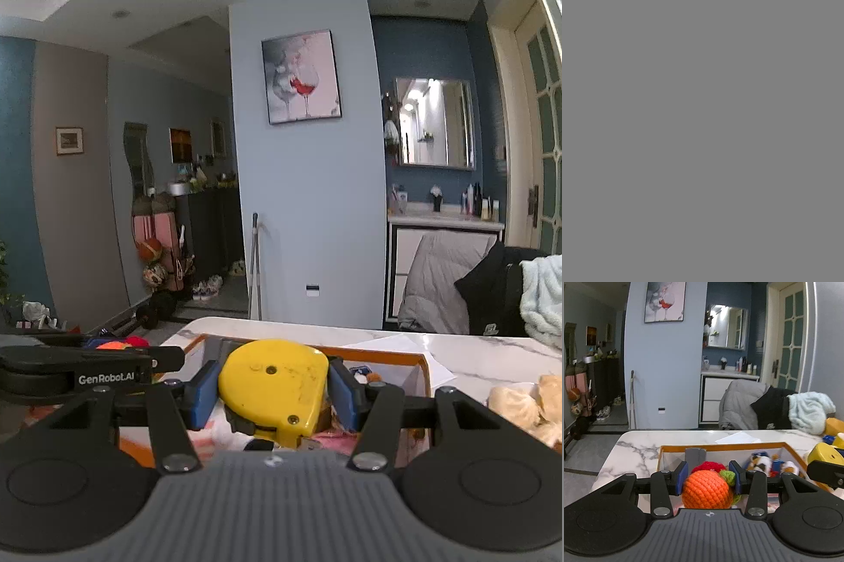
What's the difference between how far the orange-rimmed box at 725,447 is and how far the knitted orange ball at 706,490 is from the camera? The orange-rimmed box at 725,447 is farther from the camera than the knitted orange ball at 706,490 by 23.9 centimeters.
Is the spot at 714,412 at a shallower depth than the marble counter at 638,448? No.
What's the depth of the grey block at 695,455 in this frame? The depth at the grey block at 695,455 is 25.2 centimeters.
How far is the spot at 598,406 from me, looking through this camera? In camera coordinates, the spot at 598,406 has a depth of 239.2 centimeters.
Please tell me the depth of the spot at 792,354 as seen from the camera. In this image, the depth of the spot at 792,354 is roughly 145.0 centimeters.
